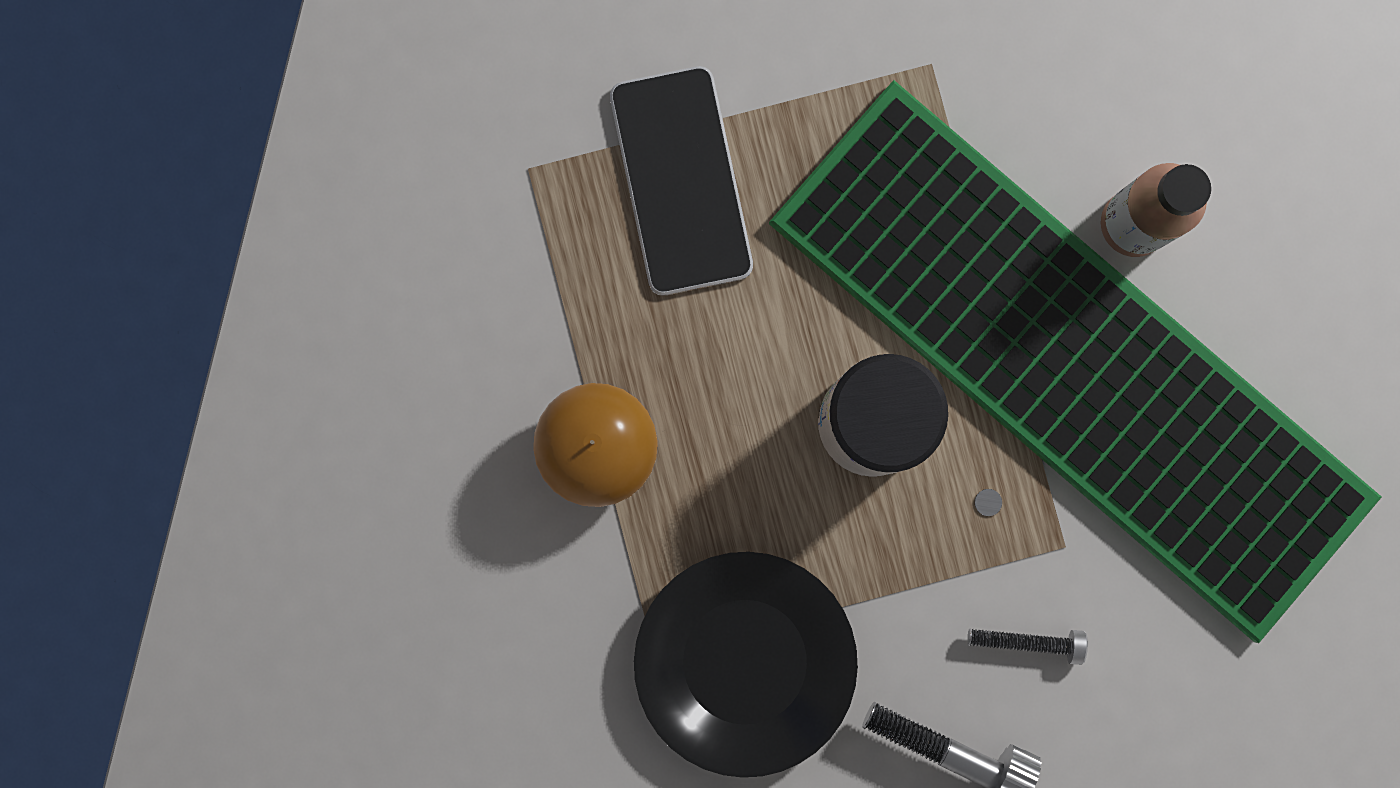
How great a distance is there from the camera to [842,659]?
1200mm

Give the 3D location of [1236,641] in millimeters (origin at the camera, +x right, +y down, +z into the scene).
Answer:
(363, 168, 1221)

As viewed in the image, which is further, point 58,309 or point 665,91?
point 58,309

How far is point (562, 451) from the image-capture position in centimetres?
115.5

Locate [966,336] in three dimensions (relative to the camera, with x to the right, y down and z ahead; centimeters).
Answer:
(18.0, -3.9, 121.9)

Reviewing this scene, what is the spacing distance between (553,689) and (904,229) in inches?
15.40

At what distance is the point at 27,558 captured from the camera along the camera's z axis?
204.6 cm

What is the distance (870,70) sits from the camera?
1.25 metres

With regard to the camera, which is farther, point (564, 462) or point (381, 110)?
point (381, 110)

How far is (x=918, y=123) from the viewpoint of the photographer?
1.23 metres

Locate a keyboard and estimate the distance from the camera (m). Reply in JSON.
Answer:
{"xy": [1075, 361], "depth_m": 1.218}

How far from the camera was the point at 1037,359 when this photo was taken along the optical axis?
121.8 centimetres

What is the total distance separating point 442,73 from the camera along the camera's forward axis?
1.25 metres

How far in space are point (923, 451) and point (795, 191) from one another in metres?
0.23

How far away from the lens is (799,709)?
3.961 ft

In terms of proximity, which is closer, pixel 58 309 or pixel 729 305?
pixel 729 305

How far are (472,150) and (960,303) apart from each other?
13.78 inches

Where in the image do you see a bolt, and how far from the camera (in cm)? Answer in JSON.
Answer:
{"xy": [955, 753], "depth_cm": 118.2}

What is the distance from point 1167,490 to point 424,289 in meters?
0.52
